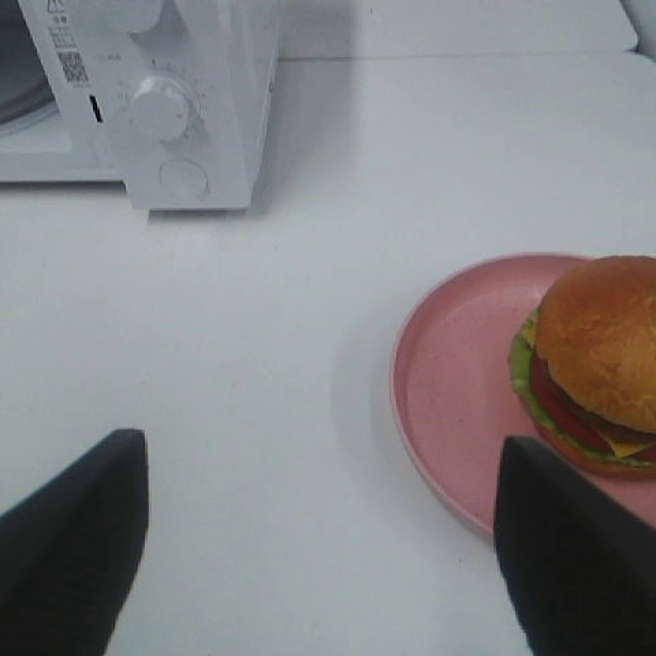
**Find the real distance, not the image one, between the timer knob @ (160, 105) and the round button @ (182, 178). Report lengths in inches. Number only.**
2.8

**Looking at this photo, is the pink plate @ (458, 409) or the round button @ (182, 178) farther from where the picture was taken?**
round button

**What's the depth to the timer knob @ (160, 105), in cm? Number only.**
43.4

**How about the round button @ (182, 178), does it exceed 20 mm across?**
yes

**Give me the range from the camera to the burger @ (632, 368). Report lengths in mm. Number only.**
321

